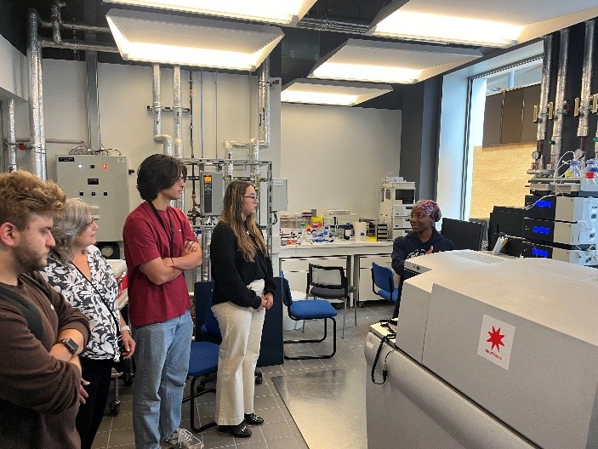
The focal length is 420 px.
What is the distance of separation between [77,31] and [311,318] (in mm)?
3633

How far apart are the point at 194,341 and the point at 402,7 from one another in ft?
8.70

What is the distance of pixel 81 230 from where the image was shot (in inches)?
66.2

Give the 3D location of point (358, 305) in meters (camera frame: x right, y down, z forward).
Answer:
(0.76, 1.04, 5.36)

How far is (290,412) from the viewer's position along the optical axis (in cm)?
285

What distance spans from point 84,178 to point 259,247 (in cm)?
244

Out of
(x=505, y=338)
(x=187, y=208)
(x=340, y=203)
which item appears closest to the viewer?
(x=505, y=338)

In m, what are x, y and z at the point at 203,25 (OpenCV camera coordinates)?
(-0.66, -1.37, 2.89)

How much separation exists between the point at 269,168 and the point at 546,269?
9.52 ft

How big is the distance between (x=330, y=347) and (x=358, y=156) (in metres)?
3.02

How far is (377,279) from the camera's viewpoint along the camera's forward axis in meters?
4.26

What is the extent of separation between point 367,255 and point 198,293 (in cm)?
260

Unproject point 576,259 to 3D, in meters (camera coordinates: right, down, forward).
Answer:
(1.86, 0.24, 2.81)

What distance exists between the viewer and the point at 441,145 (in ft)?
18.0

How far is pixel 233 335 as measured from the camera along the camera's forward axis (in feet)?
7.77

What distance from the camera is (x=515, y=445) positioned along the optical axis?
103 cm

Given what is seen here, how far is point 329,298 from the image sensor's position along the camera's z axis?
13.3ft

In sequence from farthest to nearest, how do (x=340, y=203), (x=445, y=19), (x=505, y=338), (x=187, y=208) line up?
(x=340, y=203)
(x=187, y=208)
(x=445, y=19)
(x=505, y=338)

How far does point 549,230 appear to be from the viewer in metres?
2.96

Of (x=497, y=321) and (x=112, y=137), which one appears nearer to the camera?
(x=497, y=321)

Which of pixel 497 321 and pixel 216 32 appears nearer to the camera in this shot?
pixel 497 321

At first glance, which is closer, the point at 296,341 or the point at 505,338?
the point at 505,338

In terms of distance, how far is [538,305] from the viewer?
110cm
